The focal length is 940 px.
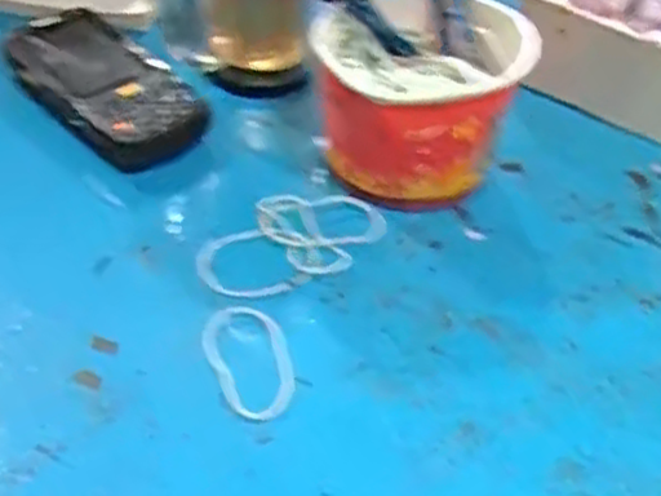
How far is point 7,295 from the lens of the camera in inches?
18.22

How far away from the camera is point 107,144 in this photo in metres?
0.53

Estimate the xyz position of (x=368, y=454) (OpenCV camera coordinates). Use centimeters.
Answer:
(1.7, 9.0, 41.3)

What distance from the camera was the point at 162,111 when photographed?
551 millimetres

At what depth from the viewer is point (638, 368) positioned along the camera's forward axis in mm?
469

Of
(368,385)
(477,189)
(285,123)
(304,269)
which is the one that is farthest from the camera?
(285,123)

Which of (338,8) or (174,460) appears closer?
(174,460)

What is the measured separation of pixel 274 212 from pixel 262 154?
9.1 cm

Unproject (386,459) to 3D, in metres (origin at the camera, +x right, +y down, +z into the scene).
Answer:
(0.025, 0.092, 0.413)

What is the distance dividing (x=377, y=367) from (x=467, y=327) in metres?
0.06

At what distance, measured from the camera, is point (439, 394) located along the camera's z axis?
1.457ft

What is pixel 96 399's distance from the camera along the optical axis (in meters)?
0.42

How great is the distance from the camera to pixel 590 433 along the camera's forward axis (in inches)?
17.07

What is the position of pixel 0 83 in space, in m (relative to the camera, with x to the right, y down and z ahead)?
(-0.212, -0.106, 0.596)

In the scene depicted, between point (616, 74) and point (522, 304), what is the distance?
0.19 metres

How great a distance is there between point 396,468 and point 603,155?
0.28m

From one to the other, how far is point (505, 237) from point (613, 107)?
0.448 ft

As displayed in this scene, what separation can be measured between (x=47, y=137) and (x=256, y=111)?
0.13 meters

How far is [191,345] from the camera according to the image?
0.44 meters

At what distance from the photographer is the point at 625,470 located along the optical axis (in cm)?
41.9

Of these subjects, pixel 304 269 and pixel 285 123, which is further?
pixel 285 123

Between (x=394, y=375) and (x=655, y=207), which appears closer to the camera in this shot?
(x=394, y=375)

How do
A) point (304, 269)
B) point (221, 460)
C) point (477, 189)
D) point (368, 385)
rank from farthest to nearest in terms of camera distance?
point (477, 189), point (304, 269), point (368, 385), point (221, 460)
